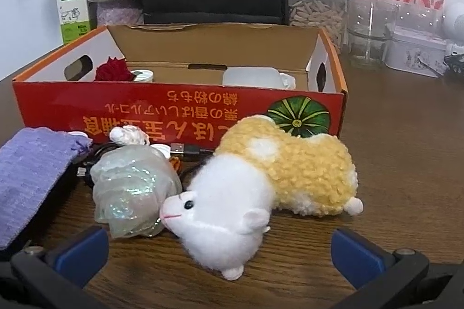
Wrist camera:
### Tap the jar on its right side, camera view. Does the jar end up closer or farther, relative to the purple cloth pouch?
Closer

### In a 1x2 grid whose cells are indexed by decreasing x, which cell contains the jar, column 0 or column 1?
Column 0

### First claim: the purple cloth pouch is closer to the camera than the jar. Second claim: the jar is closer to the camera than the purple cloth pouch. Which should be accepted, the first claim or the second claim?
The first claim

